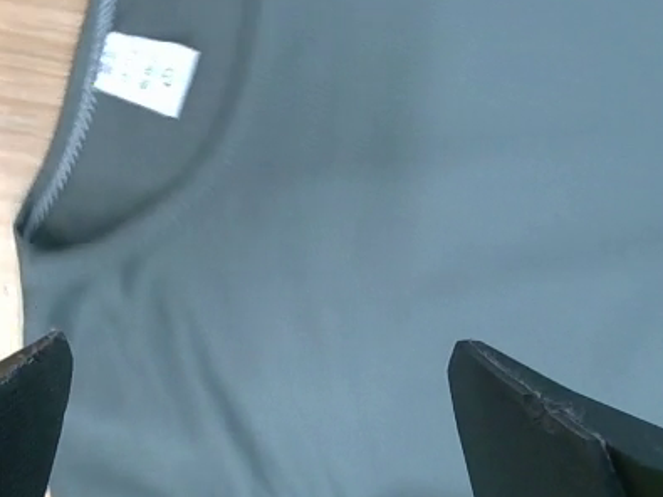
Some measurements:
Let me check the distance from the small white neck label seen at x=148, y=74 to point x=514, y=340.
=> 181 millimetres.
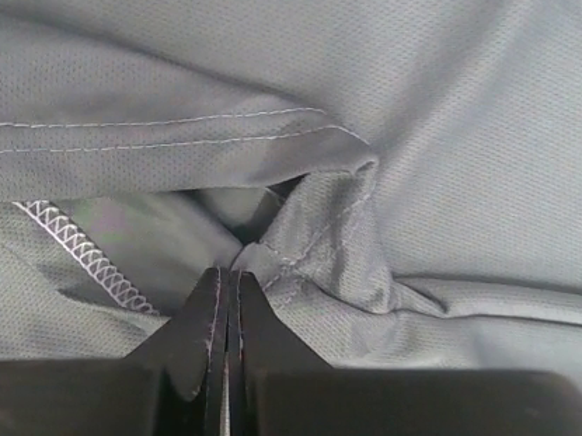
Let me check the distance from point x=257, y=332 to the sleeve hem seen at x=140, y=133.
=> 65 millimetres.
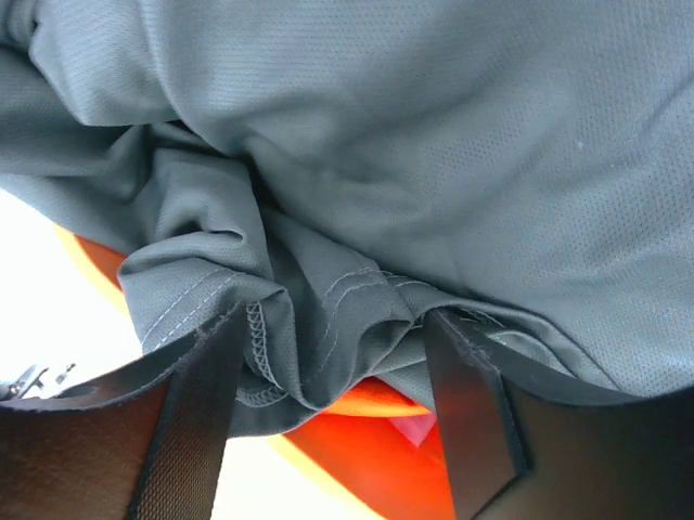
Let me check the distance from point x=624, y=215 to the dark grey t-shirt seen at x=434, y=163.
=> 59 millimetres.
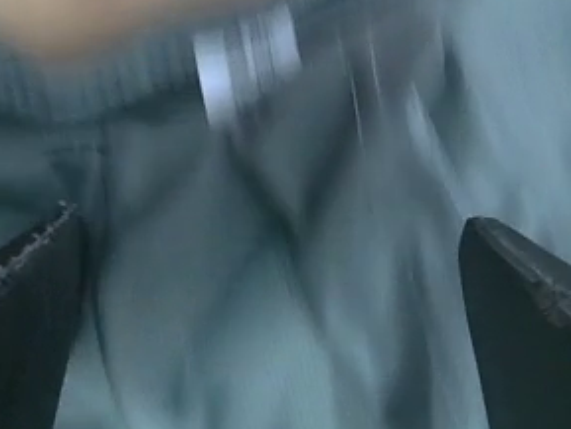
Let me check the distance from point x=253, y=364 to the cloth seen at x=255, y=321.
=> 10 millimetres.
